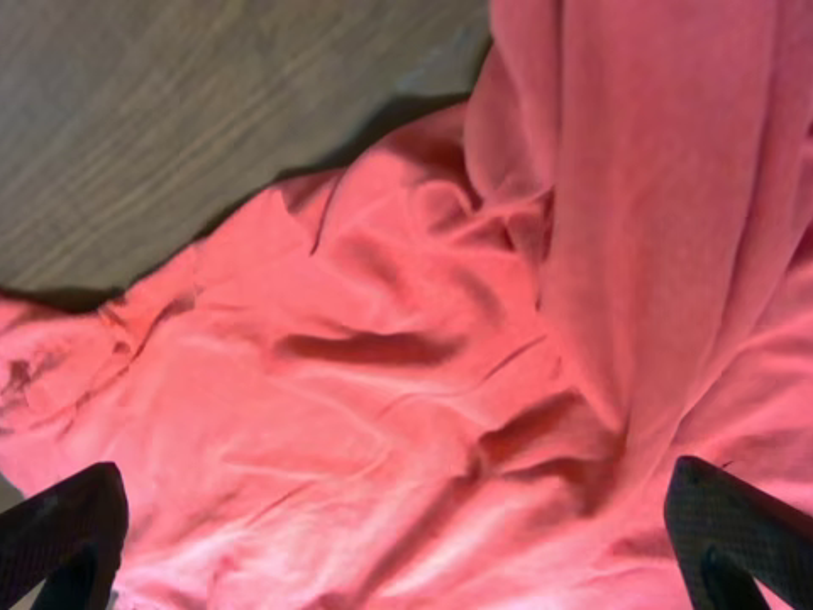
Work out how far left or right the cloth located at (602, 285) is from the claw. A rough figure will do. right by 8 centimetres
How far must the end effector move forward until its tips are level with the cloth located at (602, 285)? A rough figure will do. approx. 13 centimetres
